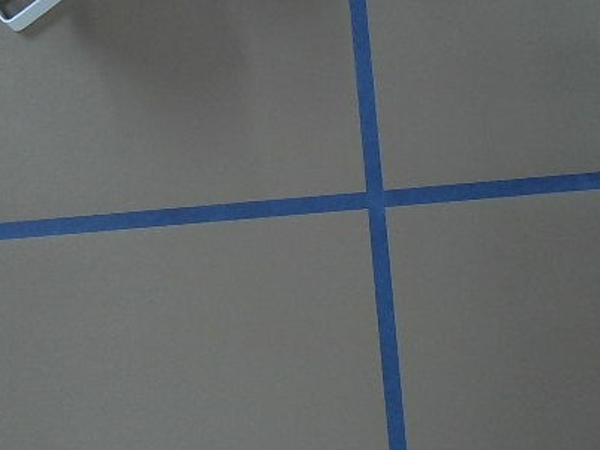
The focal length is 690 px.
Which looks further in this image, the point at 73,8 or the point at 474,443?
the point at 73,8

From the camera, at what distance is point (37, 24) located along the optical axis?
0.417 meters

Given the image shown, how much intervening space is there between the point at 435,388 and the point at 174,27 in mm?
260

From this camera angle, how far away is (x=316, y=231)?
15.83 inches

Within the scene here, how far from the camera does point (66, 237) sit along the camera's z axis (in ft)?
1.338

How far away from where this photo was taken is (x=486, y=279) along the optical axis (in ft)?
1.298

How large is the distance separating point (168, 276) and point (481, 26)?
0.765 feet

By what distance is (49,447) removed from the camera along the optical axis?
40.0cm

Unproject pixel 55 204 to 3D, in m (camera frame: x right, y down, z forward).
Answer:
(-0.144, -0.012, 0.409)

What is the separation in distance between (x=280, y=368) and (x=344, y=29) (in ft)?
0.661

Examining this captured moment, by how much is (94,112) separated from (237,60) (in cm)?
9.0

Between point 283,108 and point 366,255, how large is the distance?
0.099 metres

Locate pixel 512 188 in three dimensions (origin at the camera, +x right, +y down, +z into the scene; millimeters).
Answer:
(122, -21, 398)

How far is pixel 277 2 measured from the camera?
1.351ft

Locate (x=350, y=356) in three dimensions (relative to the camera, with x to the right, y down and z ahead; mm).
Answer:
(29, 76, 396)

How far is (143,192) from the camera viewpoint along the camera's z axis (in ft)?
1.337

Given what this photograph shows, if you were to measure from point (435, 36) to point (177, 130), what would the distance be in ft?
0.526

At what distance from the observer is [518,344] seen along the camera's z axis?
15.45 inches

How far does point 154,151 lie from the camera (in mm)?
409
